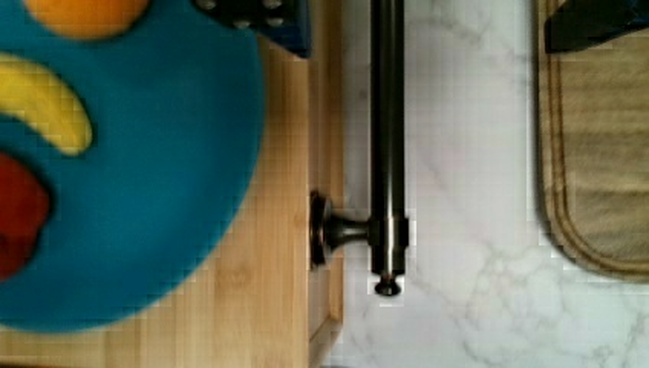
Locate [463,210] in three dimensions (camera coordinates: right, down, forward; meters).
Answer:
(0.101, 0.025, 0.364)

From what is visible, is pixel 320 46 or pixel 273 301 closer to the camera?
pixel 273 301

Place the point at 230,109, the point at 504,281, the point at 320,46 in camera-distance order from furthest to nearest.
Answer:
the point at 504,281
the point at 320,46
the point at 230,109

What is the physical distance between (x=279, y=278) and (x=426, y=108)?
0.191m

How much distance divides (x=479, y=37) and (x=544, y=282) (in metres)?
0.192

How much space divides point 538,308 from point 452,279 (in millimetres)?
64

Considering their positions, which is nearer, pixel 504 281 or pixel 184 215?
pixel 184 215

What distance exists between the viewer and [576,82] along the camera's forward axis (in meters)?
0.339

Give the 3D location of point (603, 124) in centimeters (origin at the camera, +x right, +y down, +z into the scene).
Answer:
(19.2, -3.8, 33.4)

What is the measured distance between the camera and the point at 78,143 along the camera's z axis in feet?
0.851

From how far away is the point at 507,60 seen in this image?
36.2cm

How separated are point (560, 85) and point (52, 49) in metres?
0.334

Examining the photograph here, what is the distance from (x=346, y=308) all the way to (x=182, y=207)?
0.574ft

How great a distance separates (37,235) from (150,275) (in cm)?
8.3

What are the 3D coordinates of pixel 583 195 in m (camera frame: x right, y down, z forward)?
(0.178, 0.012, 0.335)

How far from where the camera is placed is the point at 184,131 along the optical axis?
0.263 meters

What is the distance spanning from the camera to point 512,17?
1.188 ft

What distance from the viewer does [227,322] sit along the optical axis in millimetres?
259

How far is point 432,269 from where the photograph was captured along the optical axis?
367mm

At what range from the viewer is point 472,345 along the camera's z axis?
1.179ft

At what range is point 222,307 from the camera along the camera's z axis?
259 millimetres

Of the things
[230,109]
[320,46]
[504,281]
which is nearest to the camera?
[230,109]
